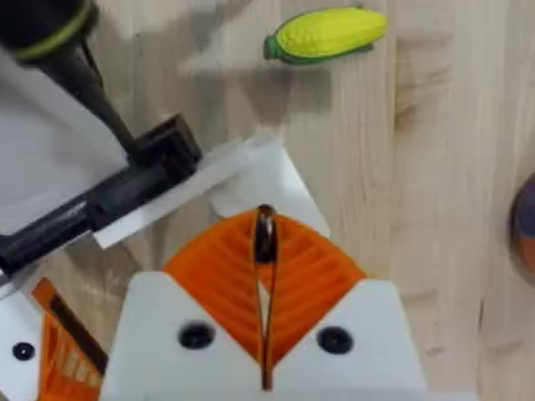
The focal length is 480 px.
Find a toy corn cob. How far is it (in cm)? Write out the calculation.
Location: (330, 33)
Edges: (263, 47), (386, 22)
Size in the image = √((386 − 263)² + (47 − 22)²) = 126 px
Physical size ≈ 9.3 cm
Distance = focal length × physical size / size in the image = 480 × 9.3 / 126 = 35.4 cm
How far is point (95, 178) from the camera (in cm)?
18.3
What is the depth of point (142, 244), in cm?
39.8
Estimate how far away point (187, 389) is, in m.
0.116
